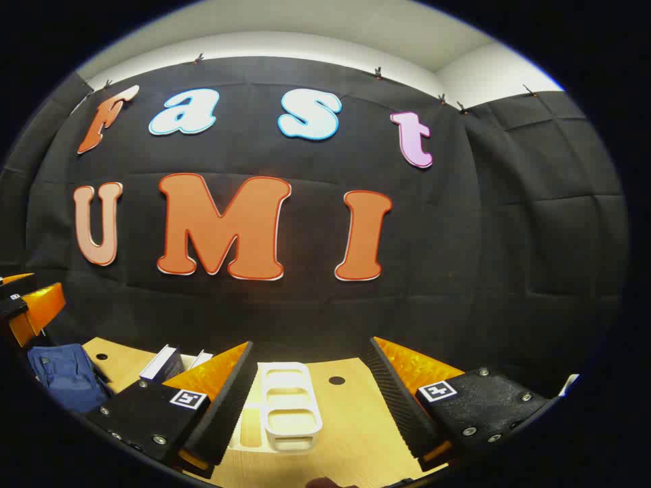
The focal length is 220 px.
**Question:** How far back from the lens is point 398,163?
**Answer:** 24.7 in

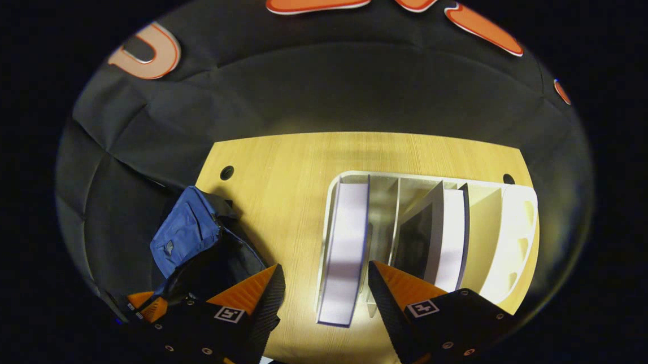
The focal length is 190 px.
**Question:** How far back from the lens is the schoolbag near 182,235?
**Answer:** 12.8 in

